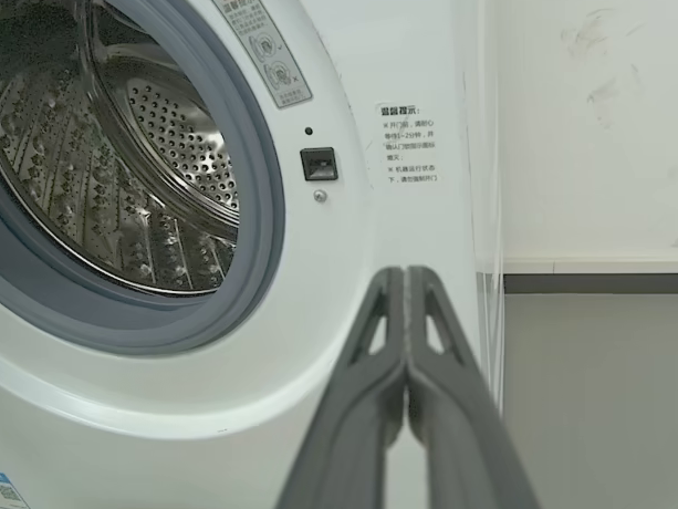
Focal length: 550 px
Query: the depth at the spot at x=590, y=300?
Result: About 37.8 inches
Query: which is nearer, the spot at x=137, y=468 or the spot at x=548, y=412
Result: The spot at x=137, y=468
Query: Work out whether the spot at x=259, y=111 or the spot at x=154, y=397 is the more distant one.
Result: The spot at x=154, y=397
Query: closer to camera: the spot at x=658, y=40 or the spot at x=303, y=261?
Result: The spot at x=303, y=261
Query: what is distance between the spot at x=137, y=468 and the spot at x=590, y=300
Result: About 30.8 inches
